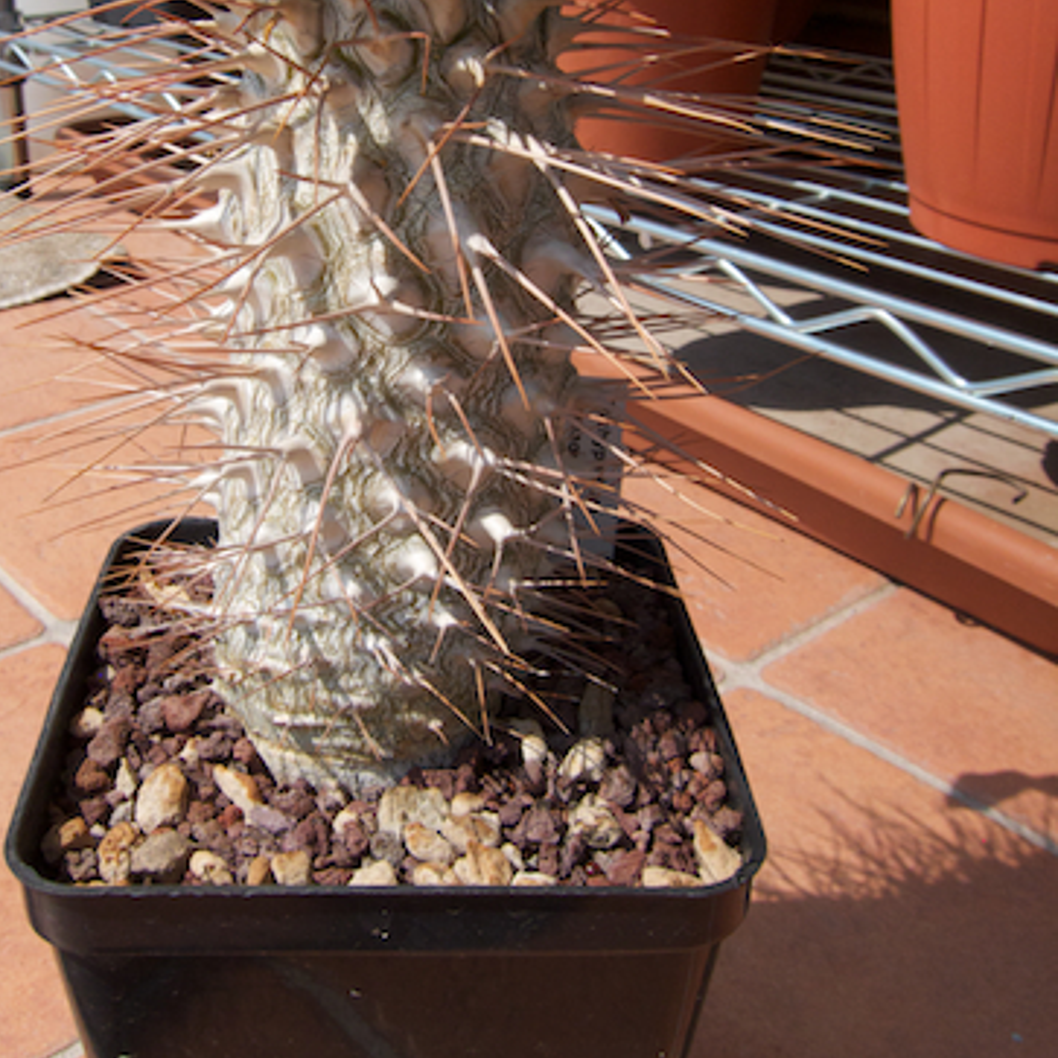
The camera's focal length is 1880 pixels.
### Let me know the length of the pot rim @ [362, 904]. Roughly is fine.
108 millimeters

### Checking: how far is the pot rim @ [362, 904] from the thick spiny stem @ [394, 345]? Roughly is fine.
83 millimeters

